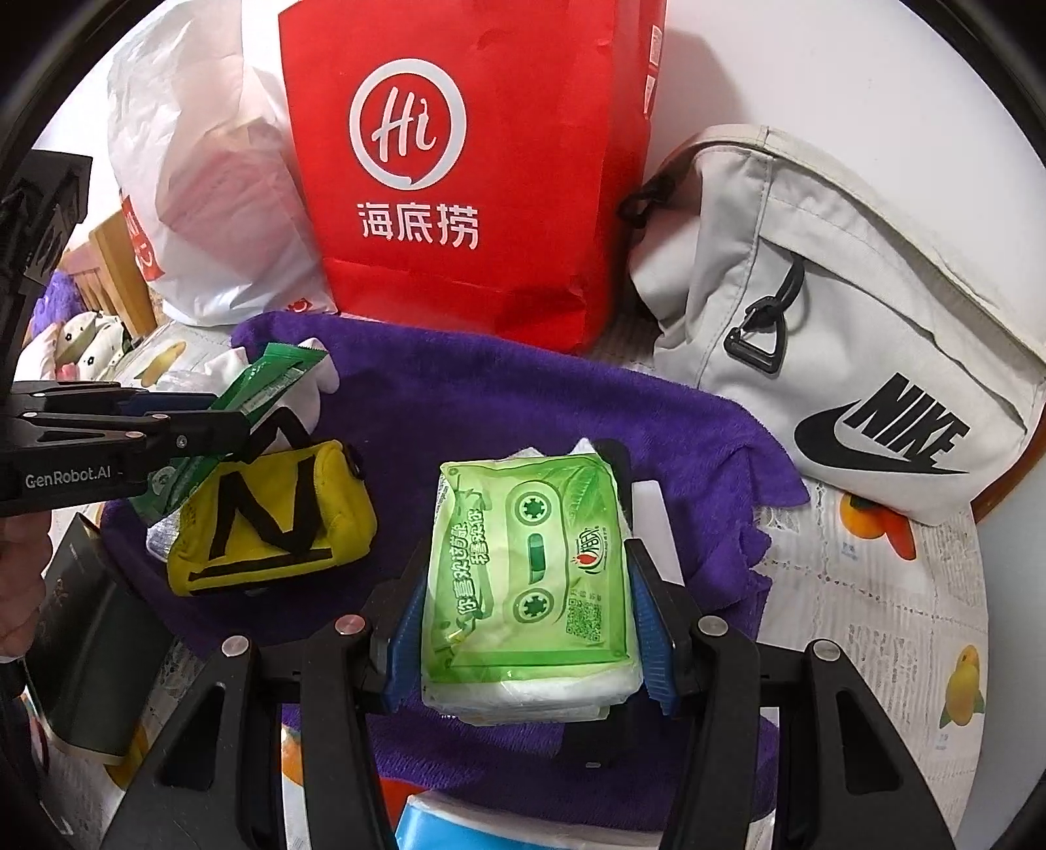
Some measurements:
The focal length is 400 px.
Q: If a detector's box slid from the yellow pouch @ <281, 514> onto the light green tissue pack @ <528, 582> by mistake, did it slide right or left?
A: right
Q: Would choosing the yellow pouch @ <281, 514> be an error if the request was for whichever of the yellow pouch @ <281, 514> and the light green tissue pack @ <528, 582> is further right in the image?
A: yes
Q: Would the light green tissue pack @ <528, 582> need a longer hook than the yellow pouch @ <281, 514> to pull it in to the camera?
A: no
Q: Which of the light green tissue pack @ <528, 582> or the yellow pouch @ <281, 514> would a ball rolled straight from the camera at constant speed take longer to hit, if aimed at each in turn?
A: the yellow pouch
